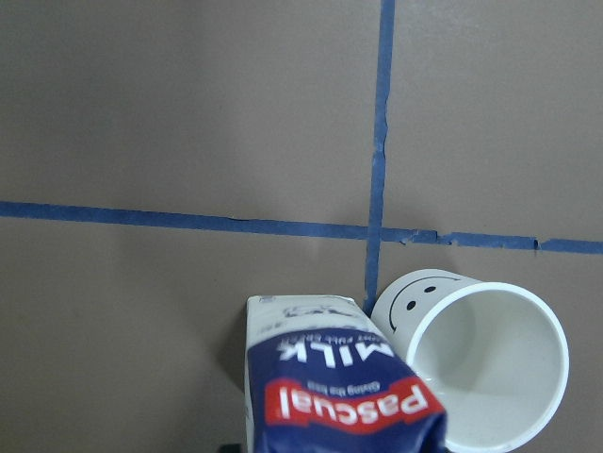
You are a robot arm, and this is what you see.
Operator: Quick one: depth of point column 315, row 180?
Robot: About 30.6cm.
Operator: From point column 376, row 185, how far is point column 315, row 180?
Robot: About 4.4cm.
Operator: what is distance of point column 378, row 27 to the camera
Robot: About 30.6cm.
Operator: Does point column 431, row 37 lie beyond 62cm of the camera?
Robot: No.
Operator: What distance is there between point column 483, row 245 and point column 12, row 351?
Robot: About 33.3cm.
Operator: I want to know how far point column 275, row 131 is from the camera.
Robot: About 30.0cm.
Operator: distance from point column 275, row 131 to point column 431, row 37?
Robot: About 13.0cm.
